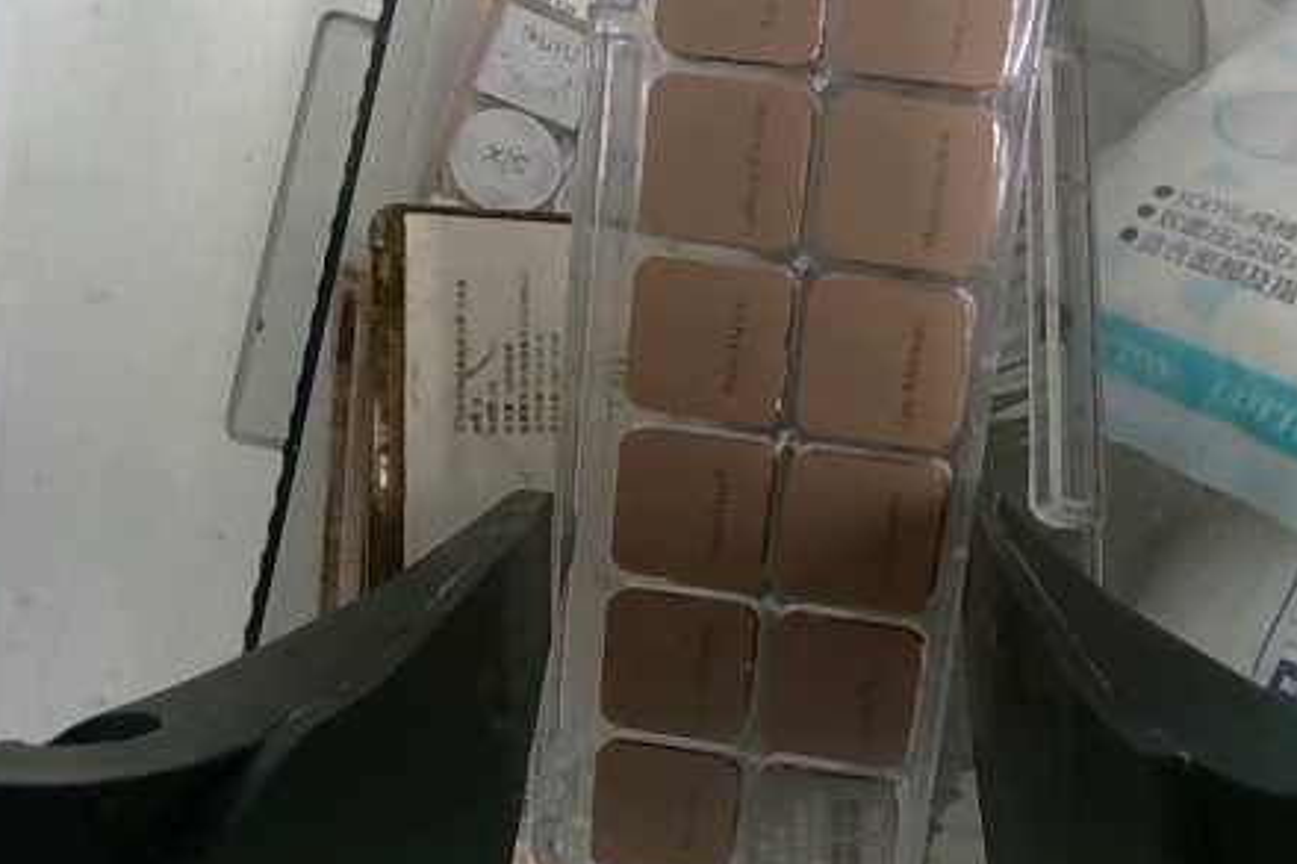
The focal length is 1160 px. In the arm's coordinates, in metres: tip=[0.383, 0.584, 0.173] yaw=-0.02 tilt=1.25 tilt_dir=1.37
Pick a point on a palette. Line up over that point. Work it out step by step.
Palette: at (817, 42)
Where the gripper would land: (759, 520)
Gap right in the picture: about -0.012 m (as if seen from straight overhead; perspective puts the point's pixel right of the landing spot)
Gap up in the picture: about 0.046 m
Picture right, in the arm's axes = (cos(yaw), sin(yaw)) = (cos(-0.02), sin(-0.02)) = (1.000, -0.020)
Picture up, in the arm's axes = (-sin(yaw), cos(yaw)) = (0.020, 1.000)
Move = gap right * picture right + gap up * picture up = -0.012 * (1.000, -0.020) + 0.046 * (0.020, 1.000) = (-0.011, 0.046) m
New position = tip + move = (0.383, 0.584) + (-0.011, 0.046) = (0.372, 0.630) m
Distance to move = sqrt((-0.011)^2 + 0.046^2) = 0.047 m
Lined up before the move (within 0.02 m)? 0.047 >= 0.02, so no
